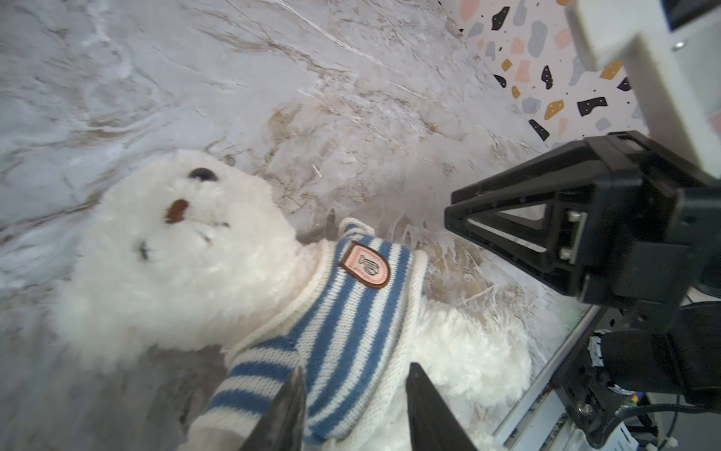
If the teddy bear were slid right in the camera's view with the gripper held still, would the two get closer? yes
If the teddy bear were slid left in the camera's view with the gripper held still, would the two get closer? no
